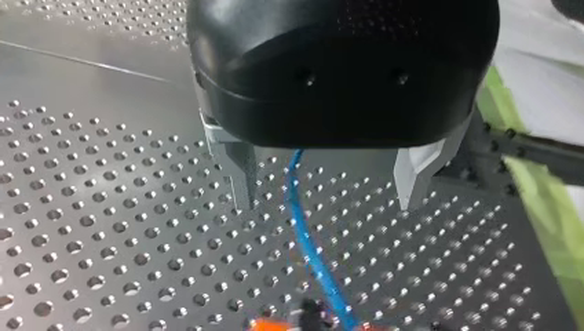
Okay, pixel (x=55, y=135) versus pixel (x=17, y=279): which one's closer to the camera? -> pixel (x=17, y=279)
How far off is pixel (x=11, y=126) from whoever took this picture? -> about 11.9 in
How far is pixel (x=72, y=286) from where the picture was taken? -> about 9.3 in
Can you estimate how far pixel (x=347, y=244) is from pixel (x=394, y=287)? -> about 1.7 in
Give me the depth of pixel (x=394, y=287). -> about 11.3 in
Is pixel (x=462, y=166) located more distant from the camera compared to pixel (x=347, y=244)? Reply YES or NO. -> YES
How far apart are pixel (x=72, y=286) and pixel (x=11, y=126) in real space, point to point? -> about 5.6 in
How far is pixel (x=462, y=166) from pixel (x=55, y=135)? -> about 13.4 in
